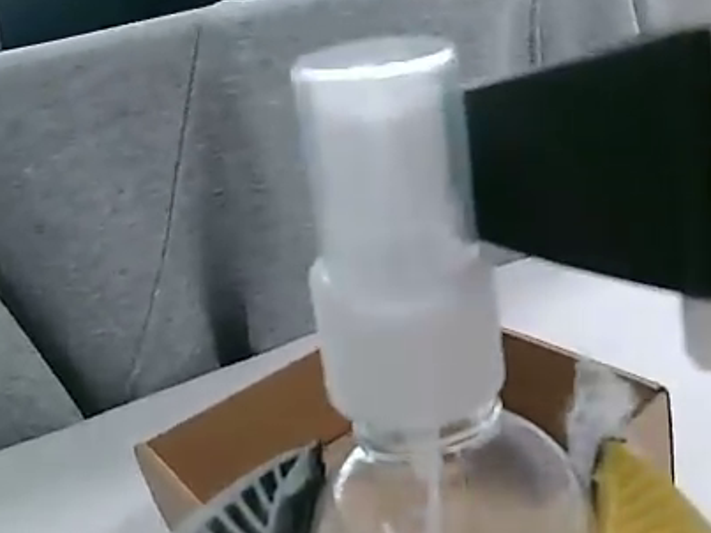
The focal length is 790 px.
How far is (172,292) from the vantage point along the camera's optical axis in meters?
0.491

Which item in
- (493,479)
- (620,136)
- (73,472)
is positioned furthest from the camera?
(73,472)

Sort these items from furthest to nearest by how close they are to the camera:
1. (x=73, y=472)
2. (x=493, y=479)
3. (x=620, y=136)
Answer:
(x=73, y=472) → (x=493, y=479) → (x=620, y=136)

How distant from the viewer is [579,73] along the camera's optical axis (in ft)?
0.268

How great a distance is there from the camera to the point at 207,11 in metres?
0.436

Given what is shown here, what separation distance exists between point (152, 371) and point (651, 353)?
0.301 m

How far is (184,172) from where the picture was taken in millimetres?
461

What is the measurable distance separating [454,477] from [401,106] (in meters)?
0.049

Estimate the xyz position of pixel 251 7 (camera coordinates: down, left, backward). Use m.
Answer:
(-0.138, 0.055, -0.439)

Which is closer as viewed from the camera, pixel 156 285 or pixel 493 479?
pixel 493 479

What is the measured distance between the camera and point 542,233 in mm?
93

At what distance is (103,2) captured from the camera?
69.1 cm

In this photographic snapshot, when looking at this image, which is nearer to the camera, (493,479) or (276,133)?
(493,479)

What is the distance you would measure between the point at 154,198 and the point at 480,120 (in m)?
0.394

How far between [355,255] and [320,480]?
4.1 cm

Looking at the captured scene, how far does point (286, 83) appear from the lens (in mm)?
454

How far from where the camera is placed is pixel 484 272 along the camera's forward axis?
0.328 ft

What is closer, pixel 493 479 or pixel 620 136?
pixel 620 136

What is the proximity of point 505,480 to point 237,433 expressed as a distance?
0.280 metres

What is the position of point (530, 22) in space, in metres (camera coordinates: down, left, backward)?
(-0.148, -0.106, -0.487)

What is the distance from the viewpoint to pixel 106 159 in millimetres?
452

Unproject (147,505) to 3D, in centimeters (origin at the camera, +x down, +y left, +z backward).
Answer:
(11.8, 10.2, -39.4)

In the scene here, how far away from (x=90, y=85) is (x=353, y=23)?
0.478ft
